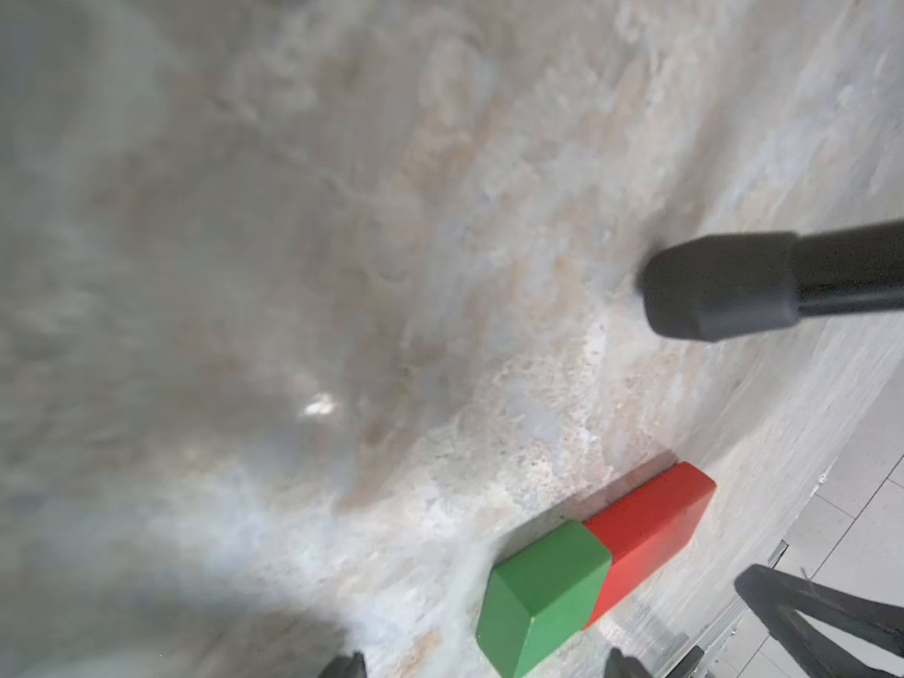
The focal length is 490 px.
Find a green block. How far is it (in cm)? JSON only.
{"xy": [540, 600], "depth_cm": 11.2}
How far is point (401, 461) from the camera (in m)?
0.08
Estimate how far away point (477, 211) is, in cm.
6.4
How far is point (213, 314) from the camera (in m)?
0.05
